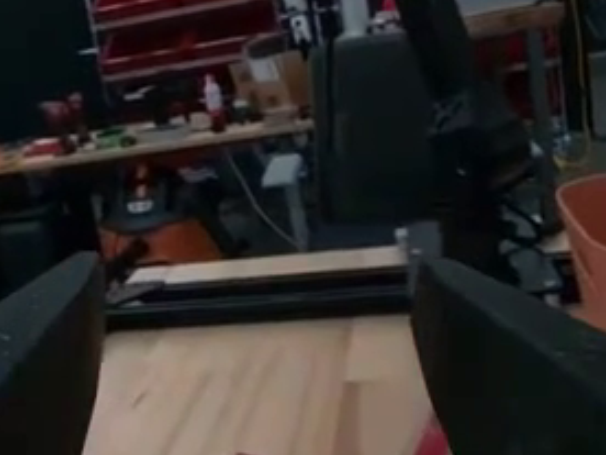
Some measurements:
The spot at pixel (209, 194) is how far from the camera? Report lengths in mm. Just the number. 3161
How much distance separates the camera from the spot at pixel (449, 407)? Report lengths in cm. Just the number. 9.9
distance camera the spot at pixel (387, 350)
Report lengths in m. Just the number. 0.610
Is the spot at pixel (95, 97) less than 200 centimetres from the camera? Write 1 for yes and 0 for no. 0
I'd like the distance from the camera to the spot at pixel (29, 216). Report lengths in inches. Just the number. 119.3
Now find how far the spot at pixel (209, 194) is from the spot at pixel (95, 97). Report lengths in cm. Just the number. 107.4
